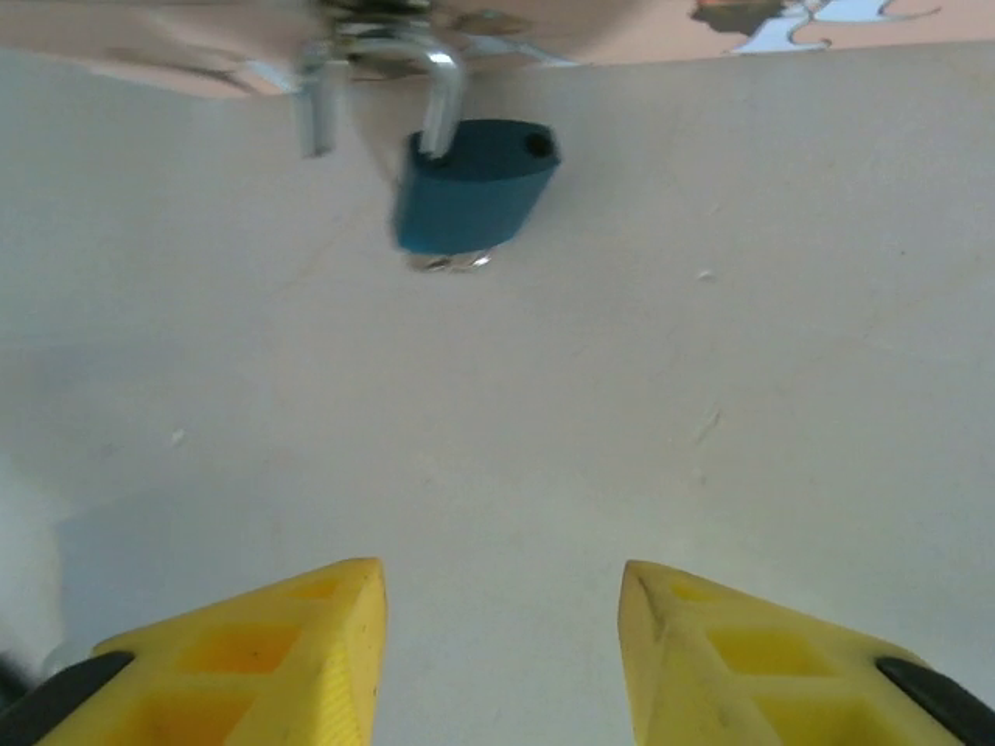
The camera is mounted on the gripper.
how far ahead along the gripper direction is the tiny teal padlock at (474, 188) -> 31 millimeters
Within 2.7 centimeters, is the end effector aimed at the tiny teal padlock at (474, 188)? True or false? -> false
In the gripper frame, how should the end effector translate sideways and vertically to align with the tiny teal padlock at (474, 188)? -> 5 millimeters left, 55 millimeters up
